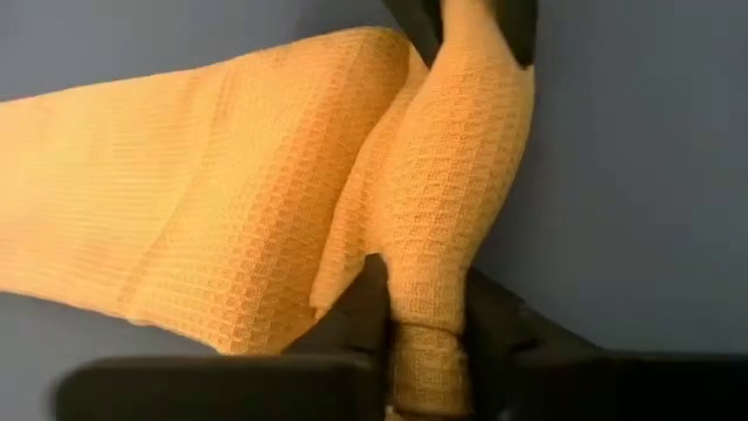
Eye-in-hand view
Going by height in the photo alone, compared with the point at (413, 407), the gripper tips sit higher.
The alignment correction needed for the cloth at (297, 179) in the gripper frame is 3 cm to the left and 3 cm up.
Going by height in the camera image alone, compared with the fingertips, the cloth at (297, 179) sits higher.
